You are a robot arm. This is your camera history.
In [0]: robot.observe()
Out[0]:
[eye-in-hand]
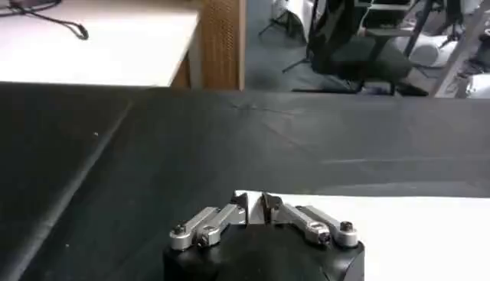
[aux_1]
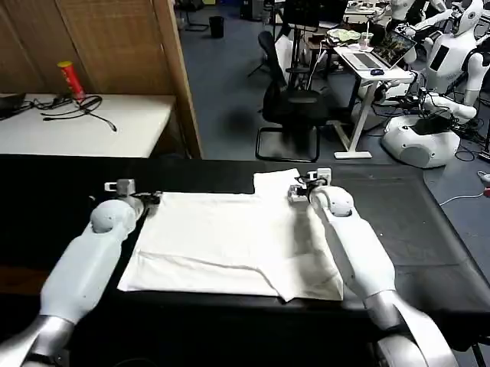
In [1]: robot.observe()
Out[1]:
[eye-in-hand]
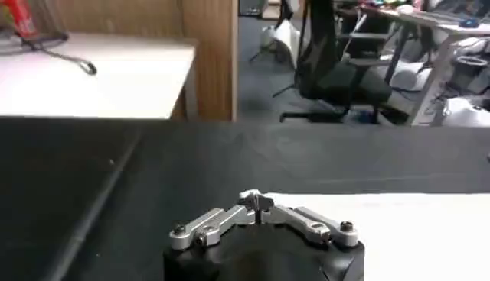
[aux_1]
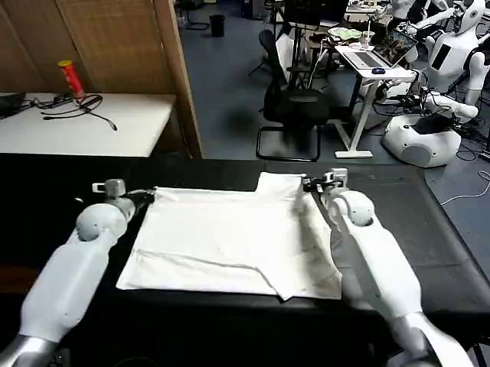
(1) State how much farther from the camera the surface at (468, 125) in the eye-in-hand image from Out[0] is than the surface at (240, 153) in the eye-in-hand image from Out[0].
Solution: 0.052 metres.
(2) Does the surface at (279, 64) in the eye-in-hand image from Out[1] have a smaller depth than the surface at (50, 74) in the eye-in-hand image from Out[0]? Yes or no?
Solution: No.
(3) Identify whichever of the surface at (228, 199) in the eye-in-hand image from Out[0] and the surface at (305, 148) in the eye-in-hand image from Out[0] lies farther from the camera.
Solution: The surface at (305, 148) in the eye-in-hand image from Out[0].
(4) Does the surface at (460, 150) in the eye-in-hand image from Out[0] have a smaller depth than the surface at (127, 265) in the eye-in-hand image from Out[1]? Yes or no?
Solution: No.
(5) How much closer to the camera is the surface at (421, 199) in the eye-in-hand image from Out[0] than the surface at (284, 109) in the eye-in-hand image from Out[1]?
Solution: 2.104 metres.
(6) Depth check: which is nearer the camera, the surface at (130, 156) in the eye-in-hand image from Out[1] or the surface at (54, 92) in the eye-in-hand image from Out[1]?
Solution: The surface at (130, 156) in the eye-in-hand image from Out[1].
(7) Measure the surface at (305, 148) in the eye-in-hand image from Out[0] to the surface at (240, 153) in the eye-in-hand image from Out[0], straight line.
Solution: 0.077 metres.
